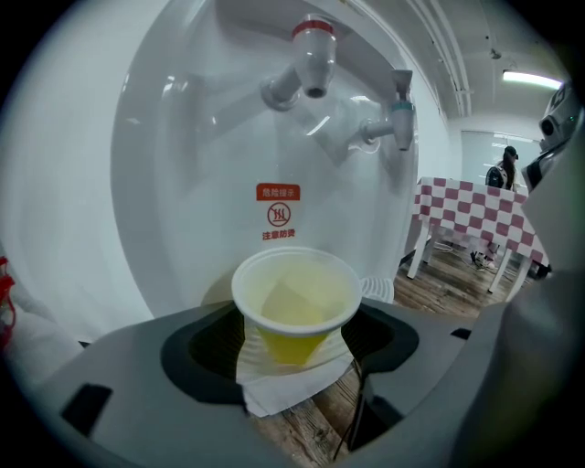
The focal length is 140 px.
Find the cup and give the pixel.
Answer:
(295, 301)

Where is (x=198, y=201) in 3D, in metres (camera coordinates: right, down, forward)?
(-0.054, -0.019, 0.069)

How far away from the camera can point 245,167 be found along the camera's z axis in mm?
78

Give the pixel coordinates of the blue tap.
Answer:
(400, 120)

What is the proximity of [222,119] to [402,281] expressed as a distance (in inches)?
47.07

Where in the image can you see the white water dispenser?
(182, 182)

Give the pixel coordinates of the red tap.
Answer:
[314,55]

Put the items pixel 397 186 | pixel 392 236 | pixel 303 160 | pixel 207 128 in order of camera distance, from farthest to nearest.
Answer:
pixel 392 236 → pixel 397 186 → pixel 303 160 → pixel 207 128

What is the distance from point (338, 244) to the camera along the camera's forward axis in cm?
14.1

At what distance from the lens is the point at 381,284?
0.585 ft

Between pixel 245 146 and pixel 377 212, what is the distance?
170 mm

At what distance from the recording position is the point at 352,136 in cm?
11.4

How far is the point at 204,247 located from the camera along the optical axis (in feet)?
0.254

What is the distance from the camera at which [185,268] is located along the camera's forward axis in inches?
2.87

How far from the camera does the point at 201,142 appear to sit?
0.061 meters

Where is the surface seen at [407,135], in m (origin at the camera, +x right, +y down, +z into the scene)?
(0.104, -0.090, 0.088)

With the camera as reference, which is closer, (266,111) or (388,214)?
(266,111)

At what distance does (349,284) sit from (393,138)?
0.649ft

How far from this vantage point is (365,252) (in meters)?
0.172

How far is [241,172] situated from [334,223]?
92 millimetres
